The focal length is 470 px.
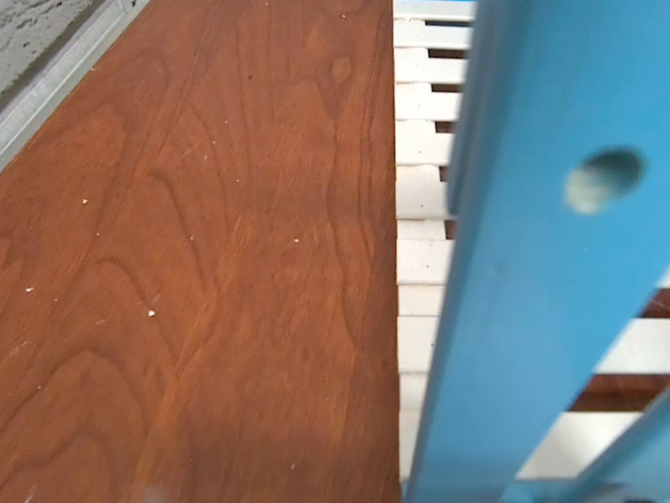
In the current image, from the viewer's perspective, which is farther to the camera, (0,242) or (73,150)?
(73,150)

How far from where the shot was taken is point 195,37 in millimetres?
331

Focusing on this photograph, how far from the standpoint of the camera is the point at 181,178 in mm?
252

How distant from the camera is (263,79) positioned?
298 mm

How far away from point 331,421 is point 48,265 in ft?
0.469

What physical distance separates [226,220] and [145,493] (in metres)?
0.111

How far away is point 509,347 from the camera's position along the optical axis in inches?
2.55

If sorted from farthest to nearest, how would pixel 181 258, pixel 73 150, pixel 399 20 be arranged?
pixel 399 20
pixel 73 150
pixel 181 258

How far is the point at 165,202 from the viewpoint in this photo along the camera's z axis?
24.3 cm

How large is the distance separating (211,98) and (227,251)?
0.111m

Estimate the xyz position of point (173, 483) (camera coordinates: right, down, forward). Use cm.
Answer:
(-5.1, 7.1, 16.4)

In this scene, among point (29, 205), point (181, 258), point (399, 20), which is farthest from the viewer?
point (399, 20)

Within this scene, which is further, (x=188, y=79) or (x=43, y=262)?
(x=188, y=79)

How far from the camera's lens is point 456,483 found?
0.105m

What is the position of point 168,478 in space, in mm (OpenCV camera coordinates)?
(-53, 69, 165)

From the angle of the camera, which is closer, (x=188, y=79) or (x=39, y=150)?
(x=39, y=150)

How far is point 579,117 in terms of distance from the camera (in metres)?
0.039

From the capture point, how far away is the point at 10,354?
200 millimetres

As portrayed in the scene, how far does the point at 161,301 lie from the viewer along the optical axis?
0.682ft

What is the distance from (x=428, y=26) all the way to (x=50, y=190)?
22.6cm

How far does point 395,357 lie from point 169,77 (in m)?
0.222

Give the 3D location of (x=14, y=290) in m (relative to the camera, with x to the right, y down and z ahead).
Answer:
(-0.131, 0.015, 0.219)

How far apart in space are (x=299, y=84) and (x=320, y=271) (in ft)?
0.439
